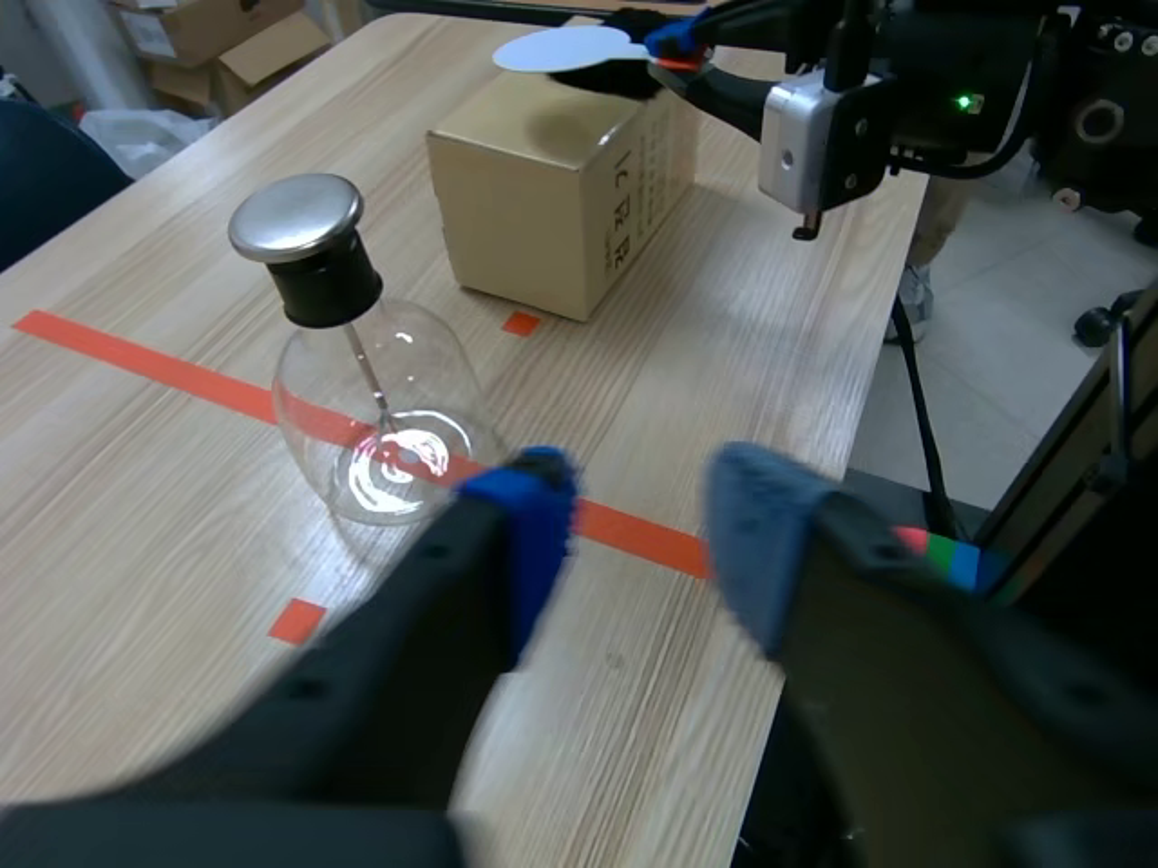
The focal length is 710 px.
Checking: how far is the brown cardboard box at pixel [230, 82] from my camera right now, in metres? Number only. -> 1.966
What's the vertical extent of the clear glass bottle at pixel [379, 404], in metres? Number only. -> 0.152
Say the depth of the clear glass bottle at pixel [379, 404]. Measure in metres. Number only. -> 0.302
